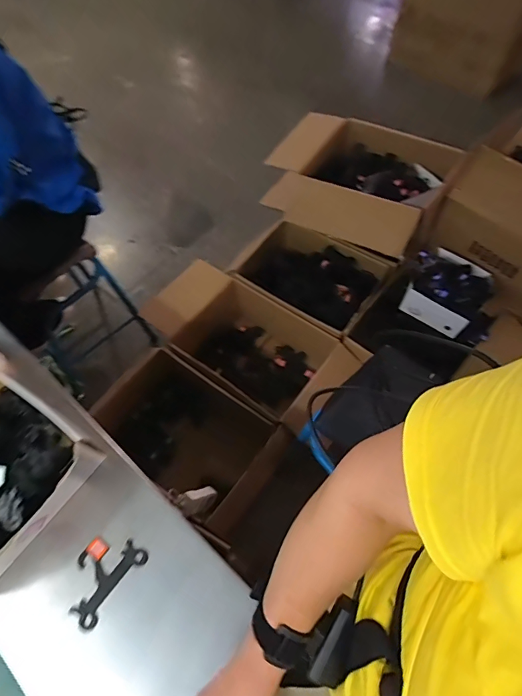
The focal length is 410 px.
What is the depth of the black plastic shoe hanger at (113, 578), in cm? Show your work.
Endpoints: (130, 539), (70, 614)
True size ≈ 12.1 cm
Size in the image = √((130 − 70)² + (614 − 539)²) = 96 px
Distance = focal length × true size / size in the image = 410 × 12.1 / 96 = 51.7 cm
